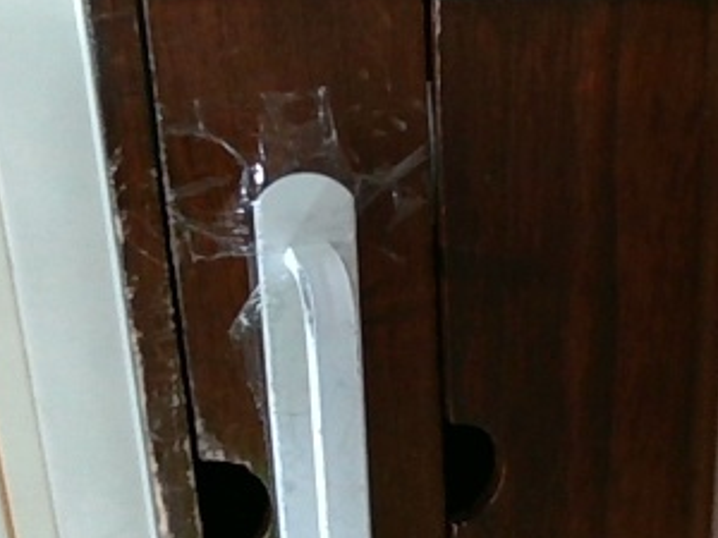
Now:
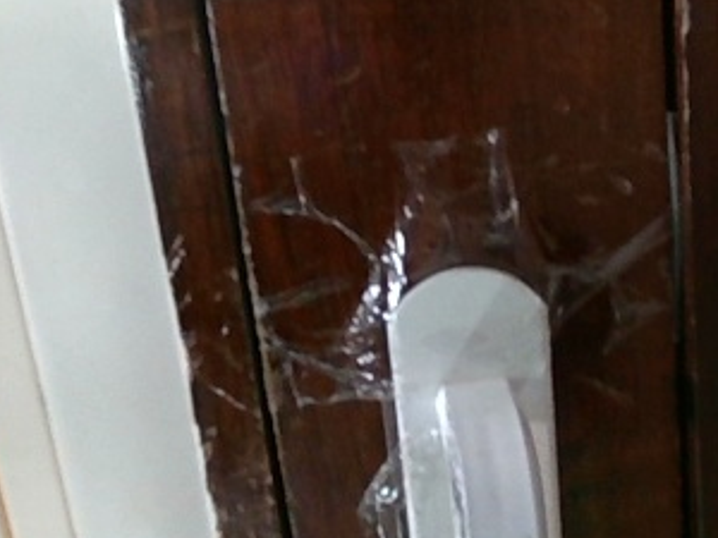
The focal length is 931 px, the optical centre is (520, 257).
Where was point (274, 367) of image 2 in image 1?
[177, 234]
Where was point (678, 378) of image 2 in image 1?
[434, 248]
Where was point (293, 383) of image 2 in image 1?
[190, 246]
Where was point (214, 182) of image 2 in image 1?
[143, 114]
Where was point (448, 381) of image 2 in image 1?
[292, 244]
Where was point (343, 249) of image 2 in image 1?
[225, 159]
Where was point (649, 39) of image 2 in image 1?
[417, 36]
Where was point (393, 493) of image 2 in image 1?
[254, 319]
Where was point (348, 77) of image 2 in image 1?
[233, 50]
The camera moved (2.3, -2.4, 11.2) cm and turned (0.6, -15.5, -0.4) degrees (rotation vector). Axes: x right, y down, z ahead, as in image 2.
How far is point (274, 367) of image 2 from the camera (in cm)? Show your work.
Same point in image 1: (177, 234)
Lens distortion: small
Corrected for the turn = (177, 234) rotated by (-0.6, 15.5, 0.4) degrees = (443, 243)
Shift in x = 443 − 274 = 169 px
Pixels from centre = 443 − 520 = -77 px
Depth = (focal length × move right − pixels from centre × move ahead) ÷ shift = (931 × 2.3 − (-77) × 11.2) ÷ 169 = (2141.3 − (-862.4)) ÷ 169 = 3003.7 ÷ 169 = 17.8 cm
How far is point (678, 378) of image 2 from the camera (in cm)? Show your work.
Same point in image 1: (434, 248)
Lens distortion: small
Corrected for the turn = (434, 248) rotated by (-0.6, 15.5, 0.4) degrees = (688, 258)
Shift in y = 258 − 378 = -120 px
Pixels from centre = 258 − 257 = 1 px
Depth = (focal length × move down − pixels from centre × move ahead) ÷ shift = (931 × (-2.4) − 1 × 11.2) ÷ (-120) = (-2234.4 − 11.2) ÷ (-120) = -2245.6 ÷ (-120) = 18.7 cm
